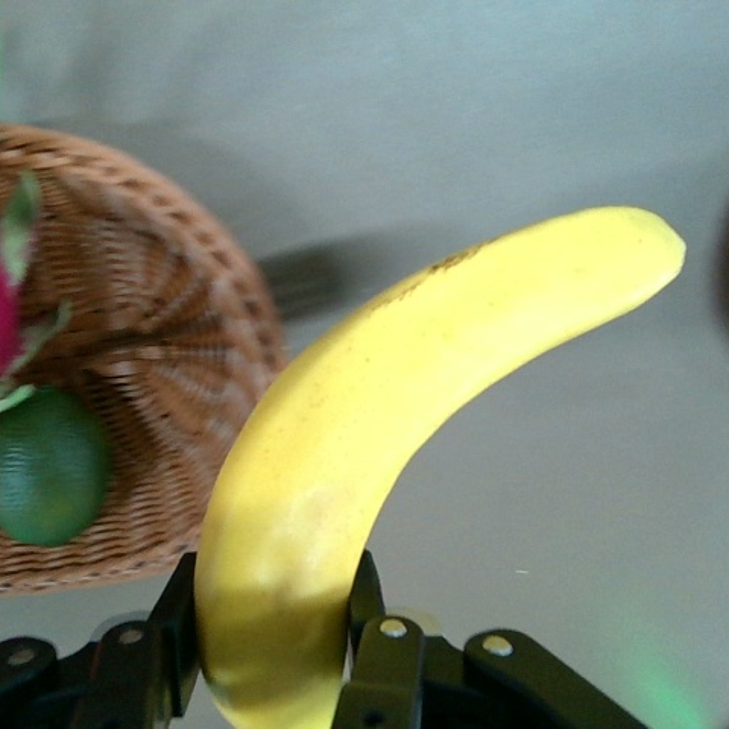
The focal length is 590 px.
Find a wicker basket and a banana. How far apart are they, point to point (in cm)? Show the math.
Wicker basket: pixel (170, 345), depth ≈ 32.2 cm
Banana: pixel (322, 448), depth ≈ 12.6 cm
Difference in the image plane ≈ 8.6 cm
Depth difference = 32.2 − 12.6 = 19.6 cm
Straight-line distance = √(difference in the image plane² + depth difference²) = √(8.6² + 19.6²) = 21.4 cm
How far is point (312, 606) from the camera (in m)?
0.127
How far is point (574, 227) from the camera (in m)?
0.144
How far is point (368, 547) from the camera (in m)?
0.409
